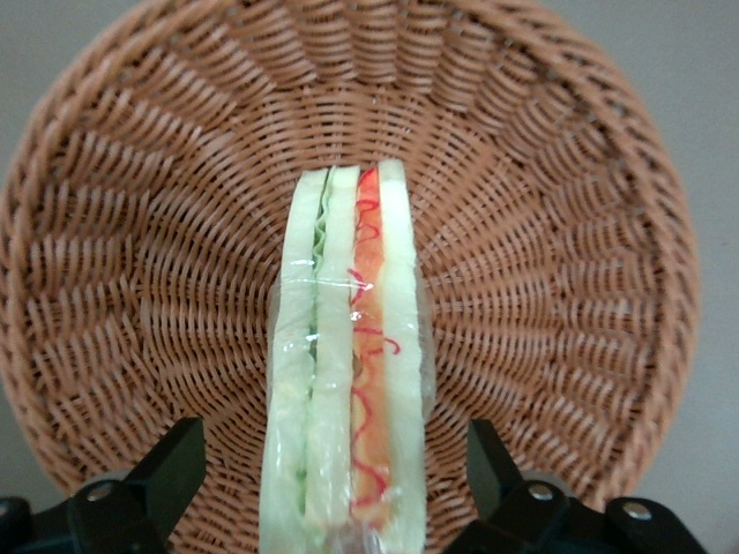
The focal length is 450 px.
- What depth does the camera see the point at [669, 380] at? No need to be exact.
- That's 188 mm.
- Give an estimate of the distance between the point at [388, 193] and the point at [194, 19]. No need to be exact.
- ~96 mm
- What distance is the point at [194, 19] from the camera at? No need to be exact.
- 164 mm or so.
